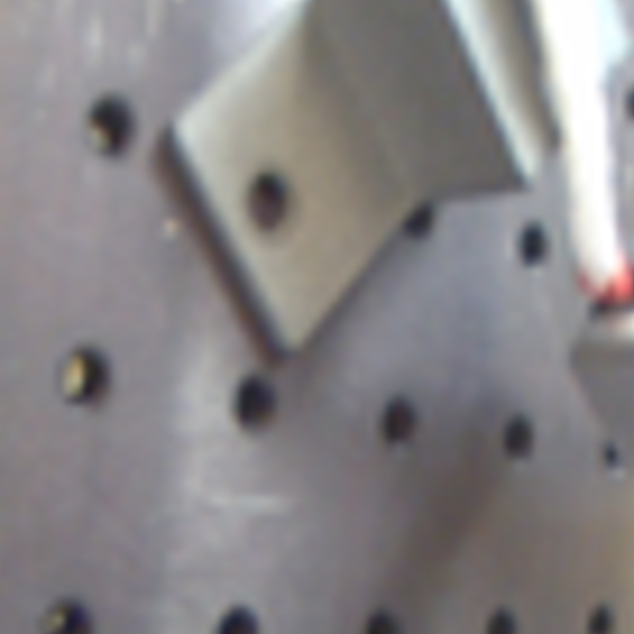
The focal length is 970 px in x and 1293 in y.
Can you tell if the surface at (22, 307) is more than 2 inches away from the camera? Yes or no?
yes

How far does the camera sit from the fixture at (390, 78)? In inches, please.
From the lens, the fixture at (390, 78) is about 5.2 inches away.

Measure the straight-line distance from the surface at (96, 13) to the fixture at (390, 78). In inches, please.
The surface at (96, 13) and the fixture at (390, 78) are 1.6 inches apart.

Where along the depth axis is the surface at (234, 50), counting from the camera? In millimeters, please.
The surface at (234, 50) appears at a camera distance of 132 millimeters.

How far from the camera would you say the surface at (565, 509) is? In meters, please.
The range from the camera to the surface at (565, 509) is 0.164 meters.

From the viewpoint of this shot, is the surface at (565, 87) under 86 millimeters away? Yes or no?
no

